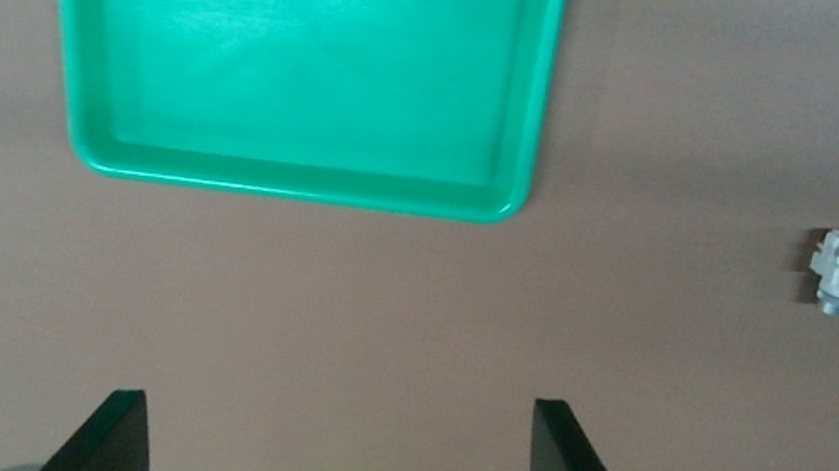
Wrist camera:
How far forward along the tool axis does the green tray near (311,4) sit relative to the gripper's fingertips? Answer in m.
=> About 0.306 m.
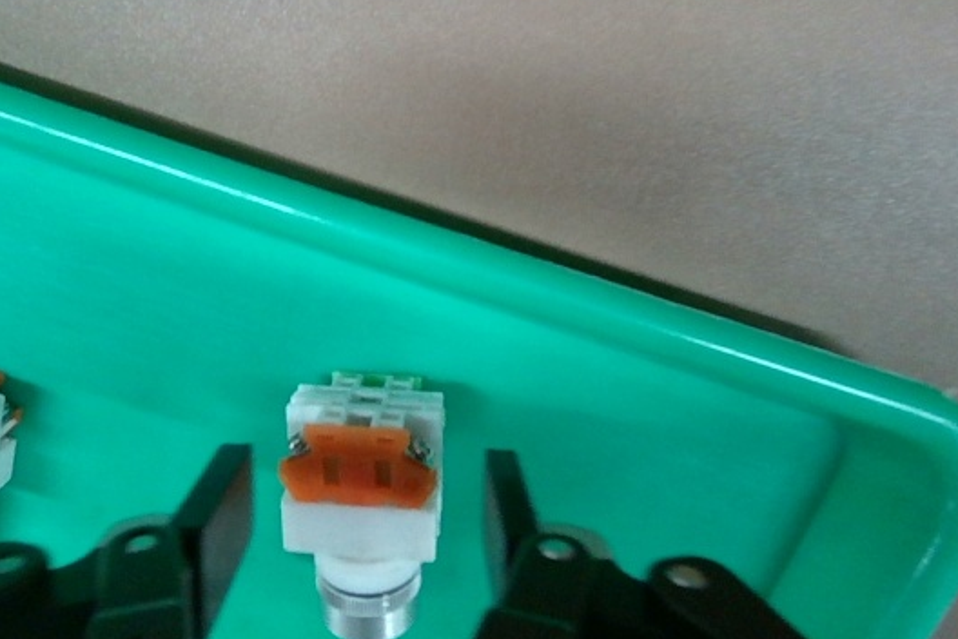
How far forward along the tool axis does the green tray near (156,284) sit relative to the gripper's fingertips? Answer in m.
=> About 0.026 m.
